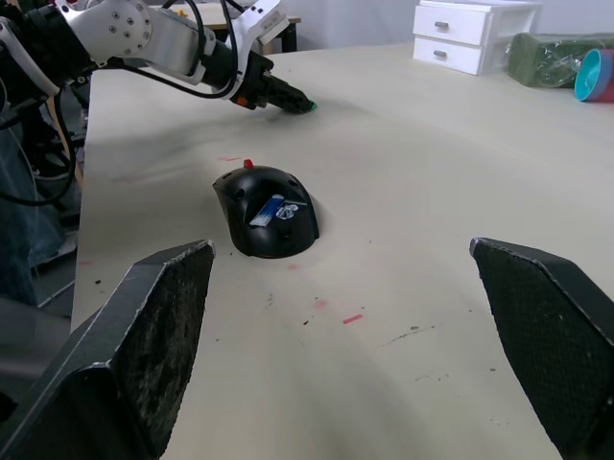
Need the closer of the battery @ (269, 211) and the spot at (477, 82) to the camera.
The battery @ (269, 211).
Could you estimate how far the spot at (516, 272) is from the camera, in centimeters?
8.2cm.
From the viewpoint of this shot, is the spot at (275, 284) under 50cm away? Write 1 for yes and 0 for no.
1
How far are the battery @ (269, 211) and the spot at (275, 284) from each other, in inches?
1.9in.
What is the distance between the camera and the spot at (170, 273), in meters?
0.074m.
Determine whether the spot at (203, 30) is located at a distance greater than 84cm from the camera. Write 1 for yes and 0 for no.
0
